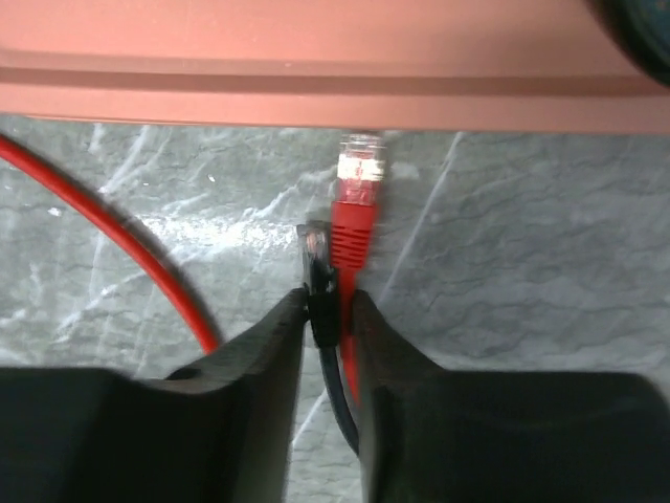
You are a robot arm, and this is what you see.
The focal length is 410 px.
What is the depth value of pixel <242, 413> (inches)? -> 2.1 in.
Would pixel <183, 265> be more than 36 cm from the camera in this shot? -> Nope.
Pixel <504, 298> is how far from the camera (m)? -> 0.143 m.
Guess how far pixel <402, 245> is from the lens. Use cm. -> 14.1 cm.
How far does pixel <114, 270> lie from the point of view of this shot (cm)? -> 16.1 cm.
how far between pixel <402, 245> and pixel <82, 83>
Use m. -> 0.108 m.
